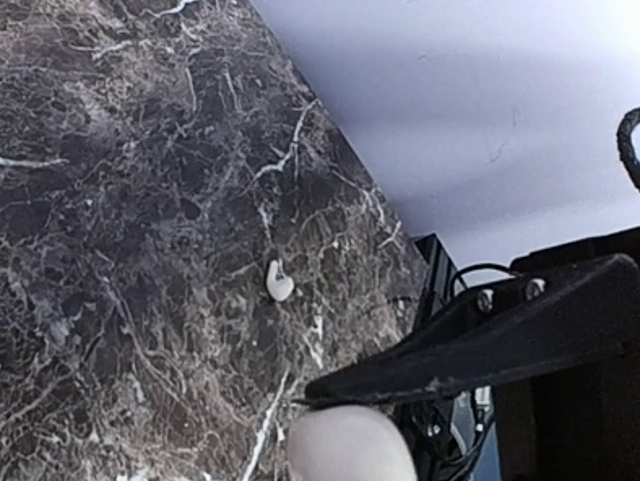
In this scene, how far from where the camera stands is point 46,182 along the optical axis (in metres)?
0.26

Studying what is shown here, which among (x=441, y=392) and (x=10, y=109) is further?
(x=10, y=109)

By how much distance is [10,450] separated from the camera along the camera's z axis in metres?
0.19

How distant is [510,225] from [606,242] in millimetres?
569

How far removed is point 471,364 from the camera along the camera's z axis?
113mm

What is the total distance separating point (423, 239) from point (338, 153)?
0.20 m

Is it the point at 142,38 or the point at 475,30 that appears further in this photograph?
the point at 475,30

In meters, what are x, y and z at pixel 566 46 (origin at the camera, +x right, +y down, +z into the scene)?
(0.277, -0.220, 0.563)

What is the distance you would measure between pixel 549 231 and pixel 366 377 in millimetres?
636

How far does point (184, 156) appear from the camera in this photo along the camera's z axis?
366mm

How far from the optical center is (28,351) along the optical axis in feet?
0.72

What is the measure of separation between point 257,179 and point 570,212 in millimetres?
430

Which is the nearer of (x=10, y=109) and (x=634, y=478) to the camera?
(x=634, y=478)

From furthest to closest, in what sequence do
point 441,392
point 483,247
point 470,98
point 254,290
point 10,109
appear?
point 483,247 → point 470,98 → point 254,290 → point 10,109 → point 441,392

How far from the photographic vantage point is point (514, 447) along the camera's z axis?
6.29 inches

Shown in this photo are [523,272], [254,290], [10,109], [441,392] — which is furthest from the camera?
[254,290]

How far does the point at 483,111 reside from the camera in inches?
24.68

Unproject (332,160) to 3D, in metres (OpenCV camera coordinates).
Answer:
(0.012, -0.080, 0.555)

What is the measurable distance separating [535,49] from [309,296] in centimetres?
39.3

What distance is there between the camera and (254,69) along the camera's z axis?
1.642 feet

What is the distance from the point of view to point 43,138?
0.27 metres

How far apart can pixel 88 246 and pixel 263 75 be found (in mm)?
296

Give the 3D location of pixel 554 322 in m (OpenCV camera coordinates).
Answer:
(0.052, 0.018, 0.115)
